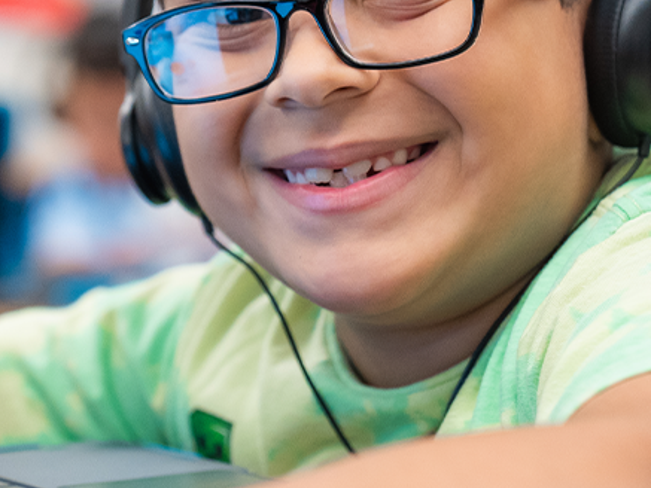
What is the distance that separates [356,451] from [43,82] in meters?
3.16

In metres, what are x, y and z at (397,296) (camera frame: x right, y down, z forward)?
(0.03, 0.02, 0.69)

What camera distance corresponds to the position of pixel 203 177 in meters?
0.77

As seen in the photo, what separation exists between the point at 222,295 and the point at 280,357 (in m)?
0.09

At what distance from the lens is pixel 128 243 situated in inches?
99.3

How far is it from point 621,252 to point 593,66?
0.13m

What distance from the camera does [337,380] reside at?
0.79 metres

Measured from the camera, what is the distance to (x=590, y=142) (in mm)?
747

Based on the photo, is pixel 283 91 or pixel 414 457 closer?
pixel 414 457

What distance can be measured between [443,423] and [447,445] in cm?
29

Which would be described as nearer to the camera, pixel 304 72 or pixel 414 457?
pixel 414 457

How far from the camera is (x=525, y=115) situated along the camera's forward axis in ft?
2.30

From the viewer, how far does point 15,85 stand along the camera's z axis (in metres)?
3.89

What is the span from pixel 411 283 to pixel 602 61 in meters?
0.13

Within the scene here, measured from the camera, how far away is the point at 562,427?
1.48ft

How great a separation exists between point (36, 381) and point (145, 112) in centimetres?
19

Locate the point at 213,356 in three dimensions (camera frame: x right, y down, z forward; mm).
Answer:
(-60, 60, 882)

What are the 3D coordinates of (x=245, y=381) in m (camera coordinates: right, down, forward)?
(-0.04, 0.07, 0.85)

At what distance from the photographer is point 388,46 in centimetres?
68

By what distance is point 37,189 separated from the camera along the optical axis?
9.13 feet
